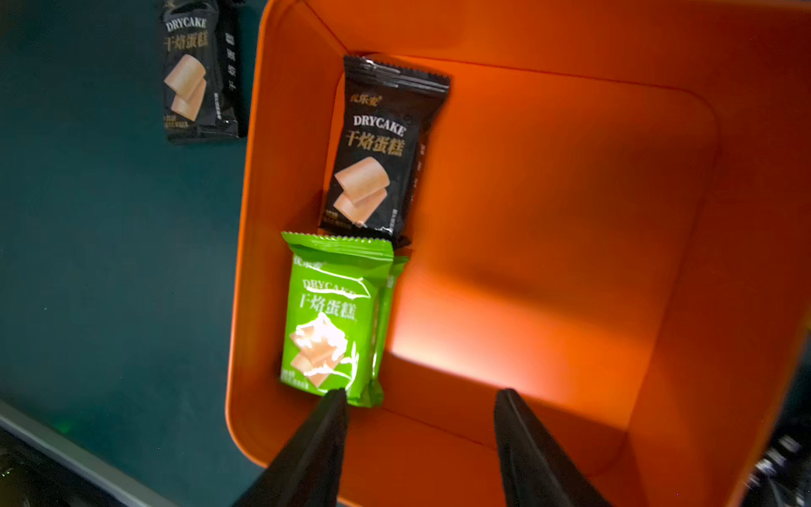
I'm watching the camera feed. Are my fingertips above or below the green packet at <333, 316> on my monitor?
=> Below.
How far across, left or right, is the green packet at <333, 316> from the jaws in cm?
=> 3.8cm left.
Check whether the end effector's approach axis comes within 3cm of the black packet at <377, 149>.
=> No.
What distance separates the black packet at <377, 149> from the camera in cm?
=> Approximately 14.2cm.
